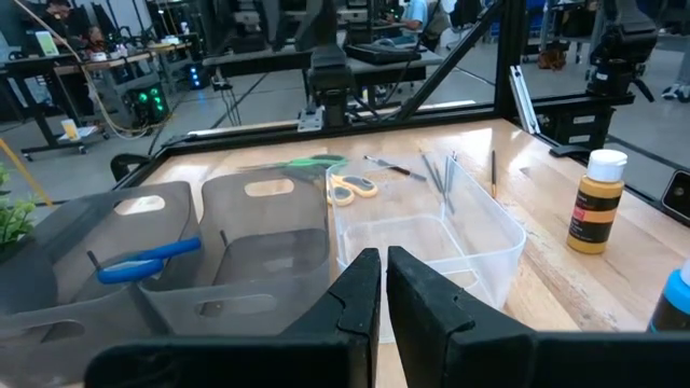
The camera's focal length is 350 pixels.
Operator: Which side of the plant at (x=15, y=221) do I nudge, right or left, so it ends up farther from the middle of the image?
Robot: Right.
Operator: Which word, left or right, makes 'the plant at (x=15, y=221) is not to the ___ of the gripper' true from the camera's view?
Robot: Right.
